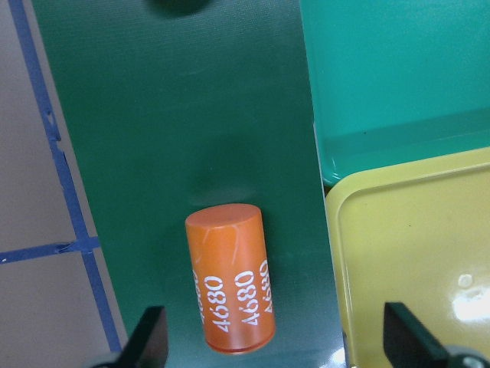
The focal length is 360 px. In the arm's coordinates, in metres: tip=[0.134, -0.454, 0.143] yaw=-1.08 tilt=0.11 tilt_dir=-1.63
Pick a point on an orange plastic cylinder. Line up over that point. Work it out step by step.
Orange plastic cylinder: pixel (225, 233)
Where the gripper would land: (260, 273)
Offset right in the picture ≈ -0.020 m
Offset up in the picture ≈ 0.026 m
Picture right, in the arm's axes = (cos(yaw), sin(yaw)) = (cos(-1.08), sin(-1.08)) = (0.471, -0.882)
Picture up, in the arm's axes = (-sin(yaw), cos(yaw)) = (0.882, 0.471)
Move = offset right × picture right + offset up × picture up = -0.020 × (0.471, -0.882) + 0.026 × (0.882, 0.471) = (0.014, 0.030) m
New position = tip + move = (0.134, -0.454) + (0.014, 0.030) = (0.148, -0.424) m
Length of the move = √(0.014² + 0.030²) = 0.033 m
Already lined up (within 0.02 m)? 0.033 ≥ 0.02, so no
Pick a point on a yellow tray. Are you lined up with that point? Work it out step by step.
Yellow tray: pixel (409, 224)
Where the gripper would land: (260, 273)
Offset right in the picture ≈ 0.147 m
Offset up in the picture ≈ -0.008 m, ignoring height (the point only appears above the landing spot because of the viewpoint)
Picture right, in the arm's axes = (cos(yaw), sin(yaw)) = (cos(-1.08), sin(-1.08)) = (0.471, -0.882)
Picture up, in the arm's axes = (-sin(yaw), cos(yaw)) = (0.882, 0.471)
Move = offset right × picture right + offset up × picture up = 0.147 × (0.471, -0.882) + (-0.008) × (0.882, 0.471) = (0.062, -0.133) m
New position = tip + move = (0.134, -0.454) + (0.062, -0.133) = (0.196, -0.587) m
Length of the move = √(0.062² + (-0.133)²) = 0.147 m
Lined up (within 0.02 m)? 0.147 ≥ 0.02, so no
